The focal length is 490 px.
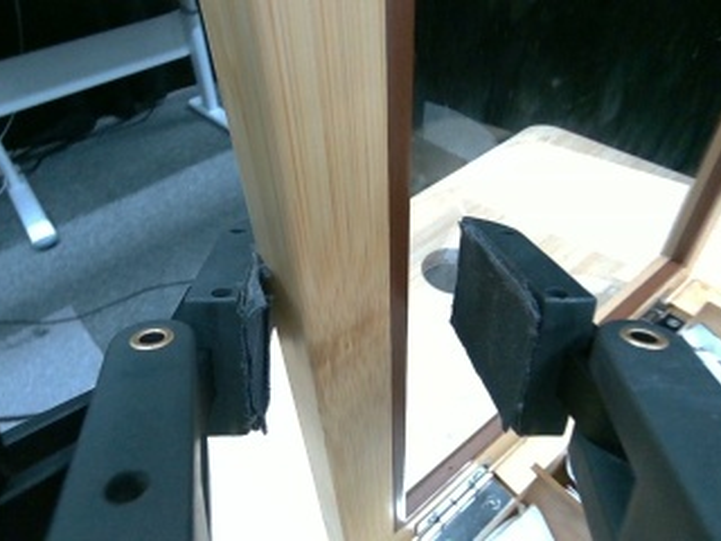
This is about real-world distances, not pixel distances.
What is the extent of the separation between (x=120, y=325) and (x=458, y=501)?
1.187m

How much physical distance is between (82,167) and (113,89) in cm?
42.0

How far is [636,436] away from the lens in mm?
62

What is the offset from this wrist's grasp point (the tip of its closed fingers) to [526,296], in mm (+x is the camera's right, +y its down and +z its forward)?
(24, 2, -28)

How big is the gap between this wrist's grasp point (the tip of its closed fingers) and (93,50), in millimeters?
1902

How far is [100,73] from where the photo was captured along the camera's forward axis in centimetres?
162.5

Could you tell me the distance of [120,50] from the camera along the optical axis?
5.439 ft

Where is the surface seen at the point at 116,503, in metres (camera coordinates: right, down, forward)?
(-0.025, 0.024, 0.048)

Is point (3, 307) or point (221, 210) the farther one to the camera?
point (221, 210)

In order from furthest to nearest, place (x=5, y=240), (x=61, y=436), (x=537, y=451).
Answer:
(x=5, y=240), (x=537, y=451), (x=61, y=436)

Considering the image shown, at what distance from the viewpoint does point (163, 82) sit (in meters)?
2.033

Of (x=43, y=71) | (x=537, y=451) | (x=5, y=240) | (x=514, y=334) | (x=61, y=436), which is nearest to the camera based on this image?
(x=61, y=436)

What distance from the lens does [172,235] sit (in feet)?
4.671

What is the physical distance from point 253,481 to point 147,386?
0.219 meters

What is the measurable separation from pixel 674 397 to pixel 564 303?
2.0 cm

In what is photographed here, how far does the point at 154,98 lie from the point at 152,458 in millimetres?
2279

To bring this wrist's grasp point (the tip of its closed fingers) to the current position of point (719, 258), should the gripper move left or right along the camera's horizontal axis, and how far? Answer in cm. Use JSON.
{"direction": "right", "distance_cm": 26.6}

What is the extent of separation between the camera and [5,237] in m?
1.409

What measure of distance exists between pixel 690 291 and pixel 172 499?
28.0 cm

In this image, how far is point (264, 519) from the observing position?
24.3 cm

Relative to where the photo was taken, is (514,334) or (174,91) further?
(174,91)

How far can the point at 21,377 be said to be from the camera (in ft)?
3.502

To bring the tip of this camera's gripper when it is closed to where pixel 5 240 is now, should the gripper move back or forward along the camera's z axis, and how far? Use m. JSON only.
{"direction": "forward", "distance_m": 1.291}

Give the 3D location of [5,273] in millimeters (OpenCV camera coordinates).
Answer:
(-990, 10, 1301)

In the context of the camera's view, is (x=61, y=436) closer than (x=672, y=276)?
Yes

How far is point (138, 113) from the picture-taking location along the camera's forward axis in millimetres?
1977

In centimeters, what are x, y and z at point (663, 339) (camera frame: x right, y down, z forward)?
(4.5, 1.0, 7.6)
